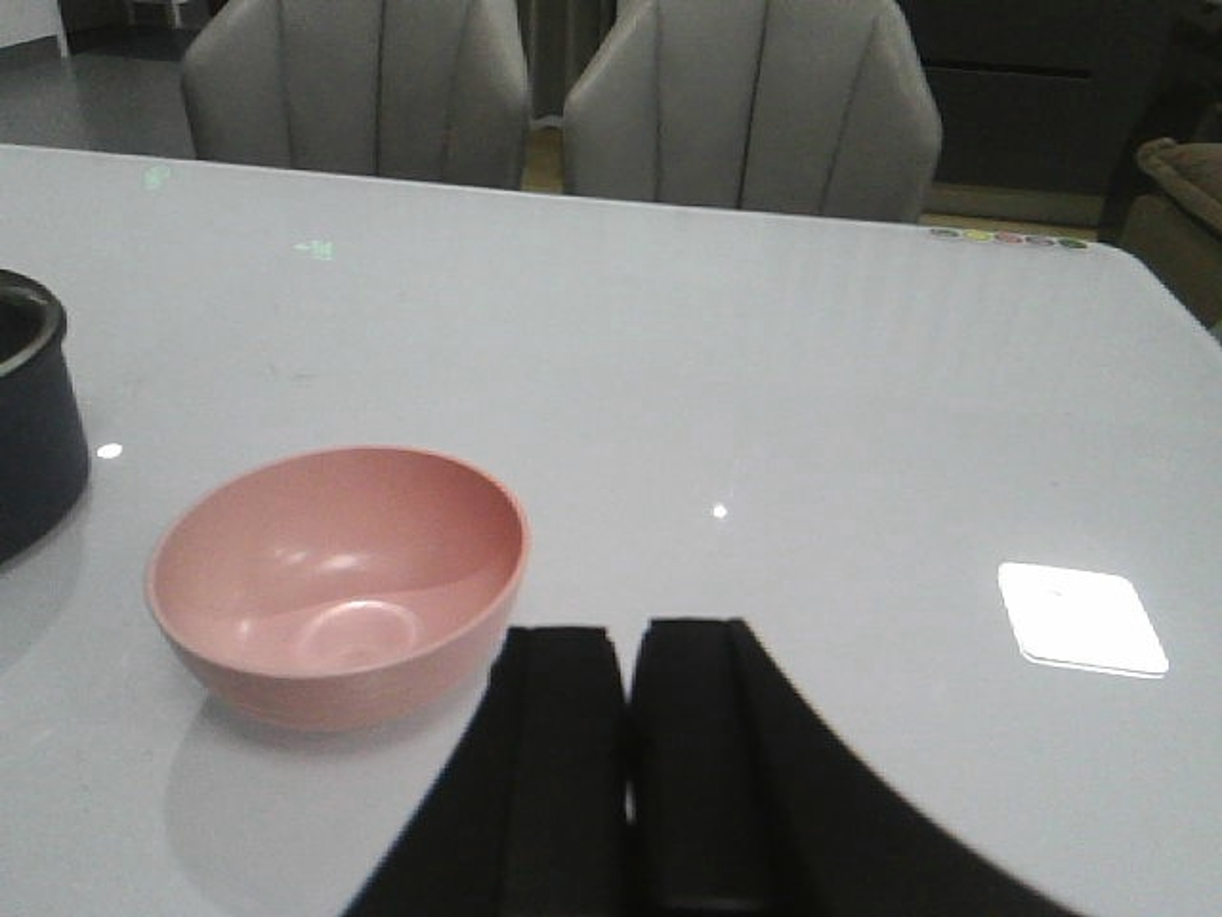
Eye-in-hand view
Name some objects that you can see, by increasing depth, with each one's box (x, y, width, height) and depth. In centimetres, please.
1. pink bowl: [147, 447, 382, 285]; 39.0 cm
2. black pot: [0, 271, 90, 291]; 41.4 cm
3. white square marker: [999, 562, 170, 116]; 42.3 cm
4. gray chair: [563, 0, 378, 222]; 119.5 cm
5. gray chair: [183, 0, 346, 187]; 130.3 cm
6. brown cushion: [1136, 138, 86, 95]; 137.1 cm
7. gray chair: [1119, 138, 103, 191]; 137.8 cm

